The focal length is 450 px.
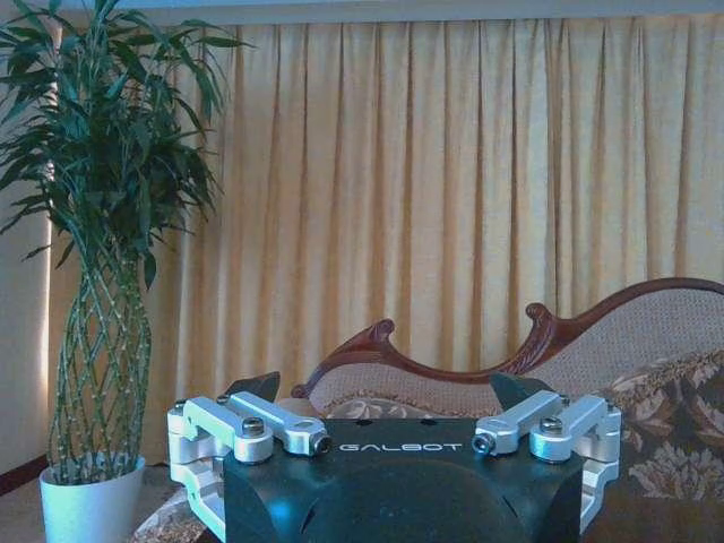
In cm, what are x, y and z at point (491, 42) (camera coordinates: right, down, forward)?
(62.3, -115.4, 217.2)

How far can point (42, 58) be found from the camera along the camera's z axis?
5.582 ft

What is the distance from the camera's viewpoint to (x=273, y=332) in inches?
88.29

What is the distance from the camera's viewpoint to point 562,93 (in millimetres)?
2148

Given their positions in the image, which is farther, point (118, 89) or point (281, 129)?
point (281, 129)

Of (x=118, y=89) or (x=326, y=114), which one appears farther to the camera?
(x=326, y=114)

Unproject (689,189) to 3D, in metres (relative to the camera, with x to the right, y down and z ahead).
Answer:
(1.549, -0.419, 2.107)

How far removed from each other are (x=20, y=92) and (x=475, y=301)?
2.093m

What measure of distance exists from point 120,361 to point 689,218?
2599 mm

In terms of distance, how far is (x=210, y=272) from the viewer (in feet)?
7.422

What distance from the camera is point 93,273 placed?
1.568 meters

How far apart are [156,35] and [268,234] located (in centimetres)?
96.0

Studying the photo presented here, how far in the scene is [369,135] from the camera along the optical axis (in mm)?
2213

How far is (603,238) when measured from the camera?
7.045 feet

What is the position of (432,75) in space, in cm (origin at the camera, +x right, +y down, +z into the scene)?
(33.7, -100.1, 219.4)

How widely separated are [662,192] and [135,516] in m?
2.637

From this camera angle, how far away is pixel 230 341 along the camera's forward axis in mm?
2234

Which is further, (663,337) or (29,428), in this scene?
(29,428)

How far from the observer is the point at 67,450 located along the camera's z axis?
1.577m

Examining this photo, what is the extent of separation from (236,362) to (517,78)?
6.444 feet

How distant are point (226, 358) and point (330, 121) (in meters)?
1.296
